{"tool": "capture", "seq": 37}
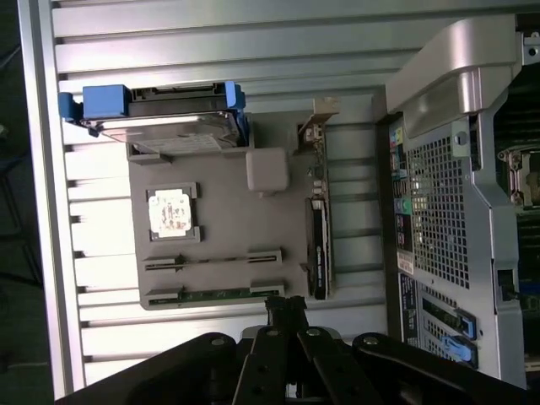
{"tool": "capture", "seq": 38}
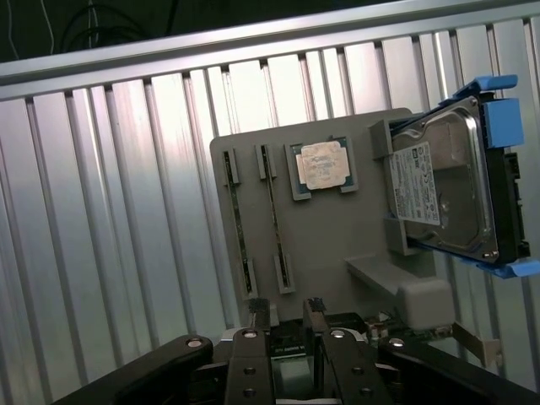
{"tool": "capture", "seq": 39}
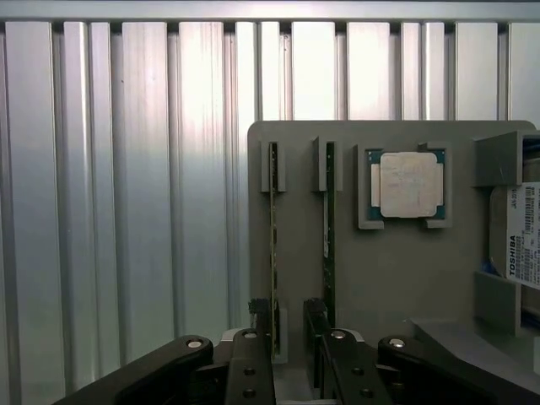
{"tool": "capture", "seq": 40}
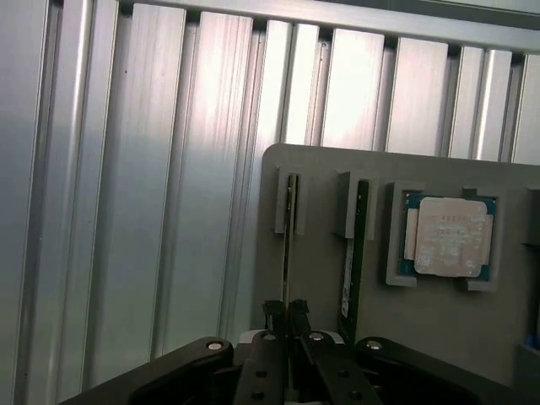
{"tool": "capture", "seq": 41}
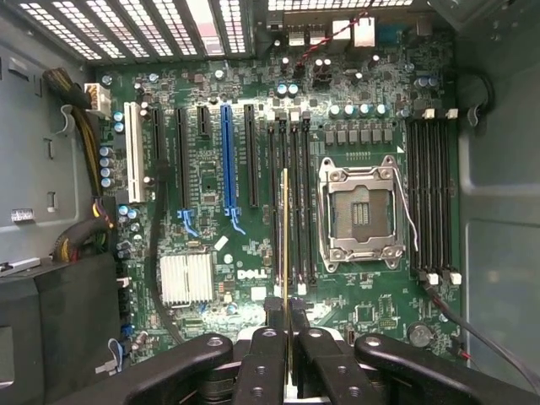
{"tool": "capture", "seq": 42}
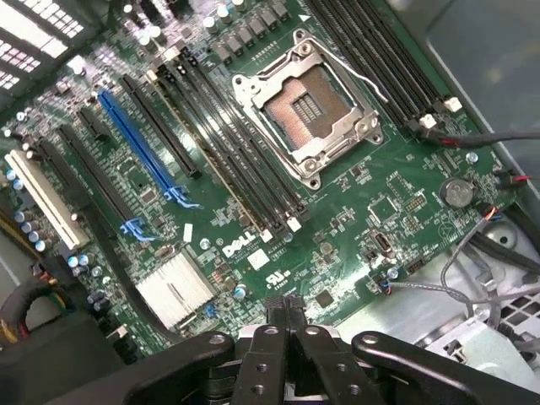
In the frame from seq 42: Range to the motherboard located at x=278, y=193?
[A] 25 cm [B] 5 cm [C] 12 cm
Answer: A
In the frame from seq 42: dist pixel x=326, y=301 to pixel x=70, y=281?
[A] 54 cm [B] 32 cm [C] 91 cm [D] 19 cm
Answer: D
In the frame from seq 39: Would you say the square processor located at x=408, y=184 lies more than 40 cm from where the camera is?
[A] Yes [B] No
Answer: B
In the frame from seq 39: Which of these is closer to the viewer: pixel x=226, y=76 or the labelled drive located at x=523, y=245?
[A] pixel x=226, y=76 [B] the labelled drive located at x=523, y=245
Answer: B
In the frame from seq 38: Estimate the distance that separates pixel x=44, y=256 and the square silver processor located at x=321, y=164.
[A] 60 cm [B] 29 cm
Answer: B
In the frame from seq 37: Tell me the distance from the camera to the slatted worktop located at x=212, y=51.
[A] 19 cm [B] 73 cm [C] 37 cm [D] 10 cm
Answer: C
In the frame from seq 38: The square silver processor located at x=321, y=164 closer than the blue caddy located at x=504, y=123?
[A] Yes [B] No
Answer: B
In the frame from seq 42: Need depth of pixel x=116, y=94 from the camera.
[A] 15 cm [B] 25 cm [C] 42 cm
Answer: B
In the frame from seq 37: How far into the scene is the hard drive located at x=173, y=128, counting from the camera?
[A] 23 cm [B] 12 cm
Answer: A
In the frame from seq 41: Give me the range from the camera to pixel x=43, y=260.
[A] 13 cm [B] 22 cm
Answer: B
